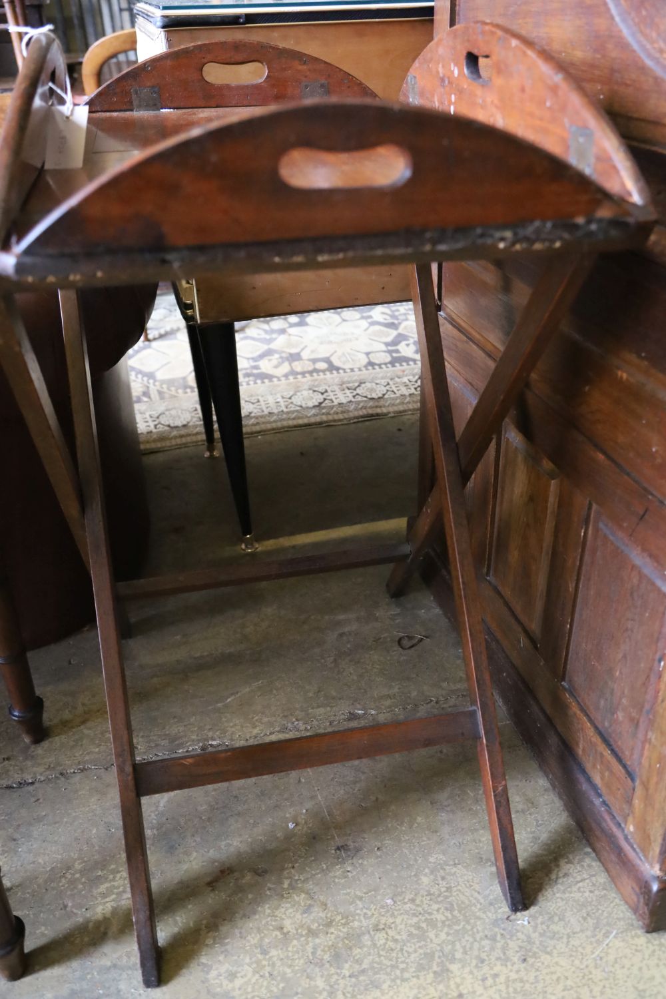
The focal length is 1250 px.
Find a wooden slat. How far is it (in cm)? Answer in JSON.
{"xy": [303, 752], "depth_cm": 138.5}
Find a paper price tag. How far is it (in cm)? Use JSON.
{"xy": [66, 138], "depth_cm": 127.1}
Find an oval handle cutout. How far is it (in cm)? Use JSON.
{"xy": [345, 168], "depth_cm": 99.2}
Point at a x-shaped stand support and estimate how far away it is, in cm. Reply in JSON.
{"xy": [491, 397], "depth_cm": 135.4}
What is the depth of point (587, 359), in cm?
134.0
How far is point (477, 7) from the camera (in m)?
1.44
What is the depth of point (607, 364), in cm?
130.6
